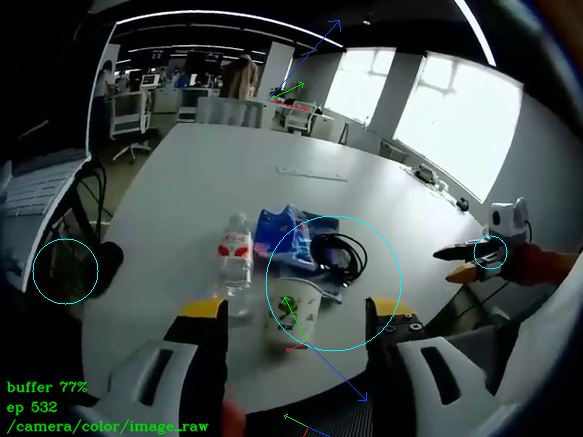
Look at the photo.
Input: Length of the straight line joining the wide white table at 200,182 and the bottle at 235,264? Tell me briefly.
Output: Around 0.30 m, point to point.
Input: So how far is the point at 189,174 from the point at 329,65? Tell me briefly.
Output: Around 5.31 m.
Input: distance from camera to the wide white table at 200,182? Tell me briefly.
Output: About 0.44 m.
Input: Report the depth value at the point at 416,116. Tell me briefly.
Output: Looks like 2.26 m.
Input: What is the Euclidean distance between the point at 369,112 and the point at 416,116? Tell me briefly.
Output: I get 1.04 m.
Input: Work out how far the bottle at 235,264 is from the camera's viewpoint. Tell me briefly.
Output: Depth: 0.24 m.
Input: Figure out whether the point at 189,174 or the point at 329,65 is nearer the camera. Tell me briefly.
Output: The point at 189,174 is in front.
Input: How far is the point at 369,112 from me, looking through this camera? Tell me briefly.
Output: Depth: 3.07 m.
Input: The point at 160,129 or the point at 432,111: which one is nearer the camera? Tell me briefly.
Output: The closer one is the point at 432,111.
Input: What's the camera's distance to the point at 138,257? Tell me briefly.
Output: 0.23 m.
